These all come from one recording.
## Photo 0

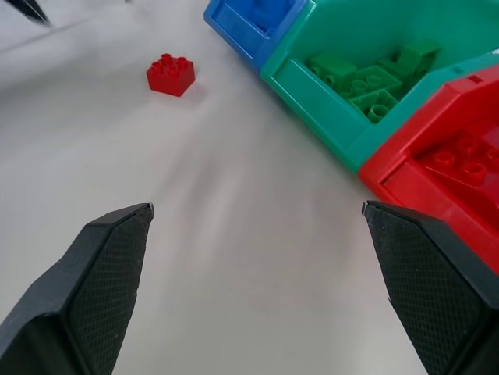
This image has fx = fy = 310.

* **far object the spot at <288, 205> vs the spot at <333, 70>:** The spot at <333, 70>
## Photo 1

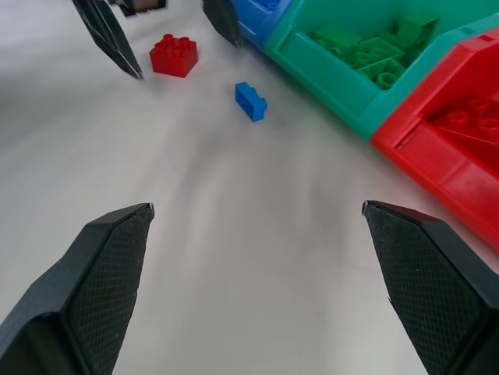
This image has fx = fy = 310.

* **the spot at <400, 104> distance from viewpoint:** 0.17 m
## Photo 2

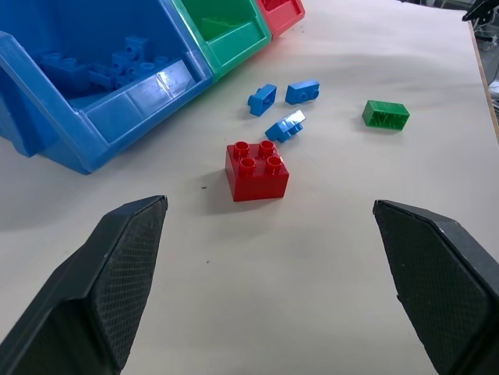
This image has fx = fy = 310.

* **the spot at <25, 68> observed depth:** 0.14 m
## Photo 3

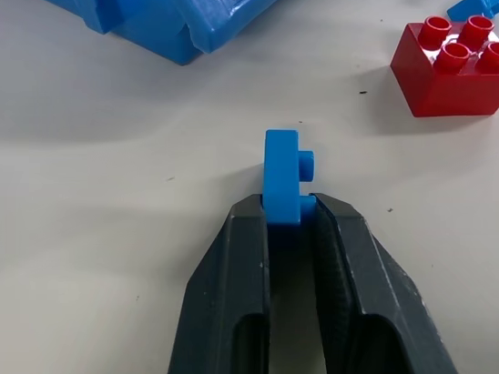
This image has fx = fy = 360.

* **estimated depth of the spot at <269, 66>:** 0.14 m
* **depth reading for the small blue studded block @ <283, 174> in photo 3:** 0.09 m
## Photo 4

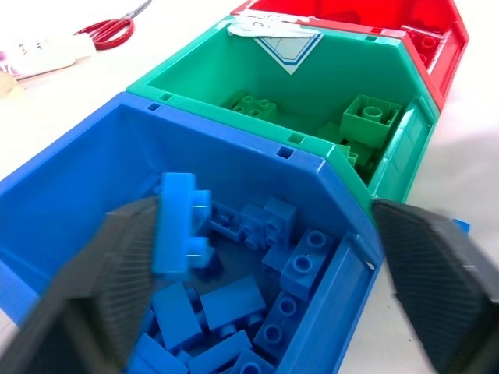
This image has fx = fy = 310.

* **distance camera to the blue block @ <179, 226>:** 0.09 m
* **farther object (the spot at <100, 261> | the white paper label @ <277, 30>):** The white paper label @ <277, 30>
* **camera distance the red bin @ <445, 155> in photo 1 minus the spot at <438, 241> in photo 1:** 0.10 m
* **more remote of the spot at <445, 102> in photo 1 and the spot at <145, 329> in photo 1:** The spot at <445, 102> in photo 1
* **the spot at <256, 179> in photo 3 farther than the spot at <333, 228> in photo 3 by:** 0.03 m
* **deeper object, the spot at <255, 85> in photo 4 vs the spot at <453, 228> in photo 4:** The spot at <255, 85> in photo 4
